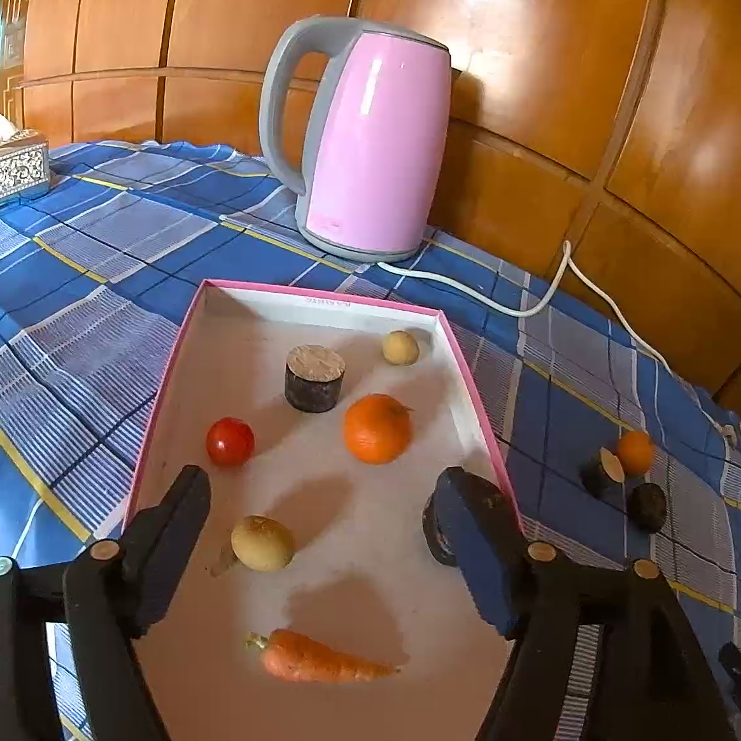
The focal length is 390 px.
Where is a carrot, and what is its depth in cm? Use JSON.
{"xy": [291, 656], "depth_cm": 11.8}
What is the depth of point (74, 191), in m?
0.437
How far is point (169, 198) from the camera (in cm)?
43.1
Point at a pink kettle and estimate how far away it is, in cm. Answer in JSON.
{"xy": [379, 113], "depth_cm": 28.7}
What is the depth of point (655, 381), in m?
0.345
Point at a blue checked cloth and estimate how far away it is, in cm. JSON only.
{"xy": [36, 323], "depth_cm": 24.6}
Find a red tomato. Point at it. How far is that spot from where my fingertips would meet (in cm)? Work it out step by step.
Where the fingertips would meet: at (320, 467), depth ≈ 13.1 cm
Red tomato: at (230, 438), depth ≈ 18.8 cm
Forward = object depth - fingertip depth = 18.8 - 13.1 = 5.7 cm
Right of the fingertips ≈ -4.4 cm
Down from the fingertips ≈ 0.1 cm
Distance = sqrt(forward^2 + right^2 + down^2) = sqrt(5.7^2 + (-4.4)^2 + 0.1^2) = 7.2 cm
